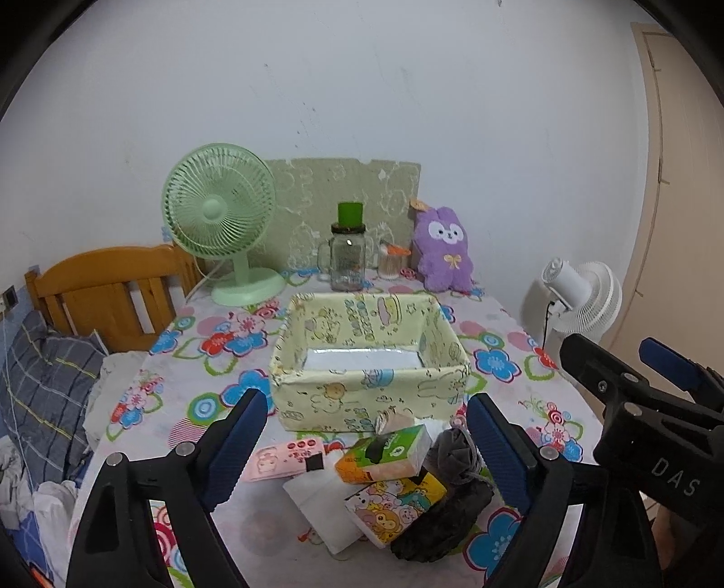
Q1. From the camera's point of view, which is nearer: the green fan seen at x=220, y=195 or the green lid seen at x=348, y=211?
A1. The green fan.

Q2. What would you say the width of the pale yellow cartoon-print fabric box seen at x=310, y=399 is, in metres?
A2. Approx. 0.194 metres.

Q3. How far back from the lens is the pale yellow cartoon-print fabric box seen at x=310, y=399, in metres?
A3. Approx. 0.254 metres.

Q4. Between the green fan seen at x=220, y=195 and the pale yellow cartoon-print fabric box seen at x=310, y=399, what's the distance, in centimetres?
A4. Approx. 35.4 centimetres.

